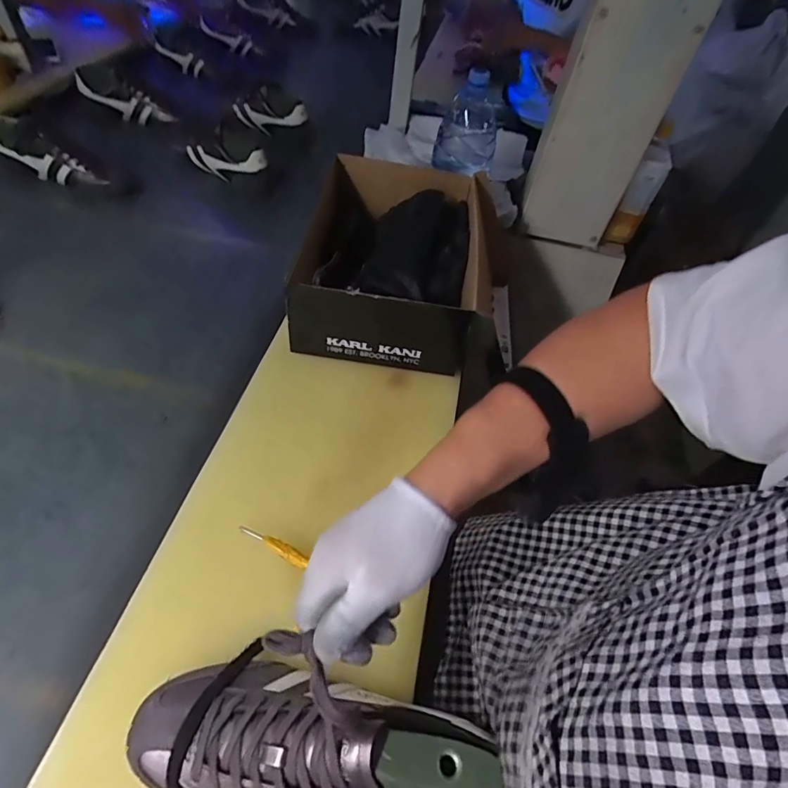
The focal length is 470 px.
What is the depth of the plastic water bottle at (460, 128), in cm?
76.3
